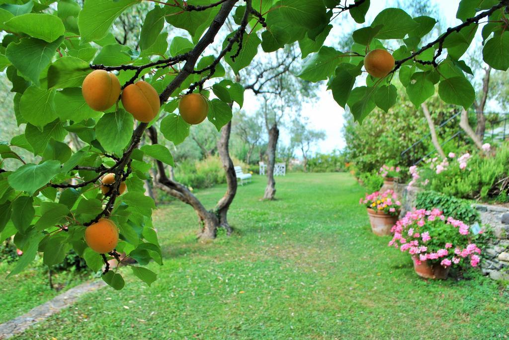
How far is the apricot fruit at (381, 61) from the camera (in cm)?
75.4
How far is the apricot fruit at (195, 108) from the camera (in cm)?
76.3
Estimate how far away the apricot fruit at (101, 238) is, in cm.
74.4
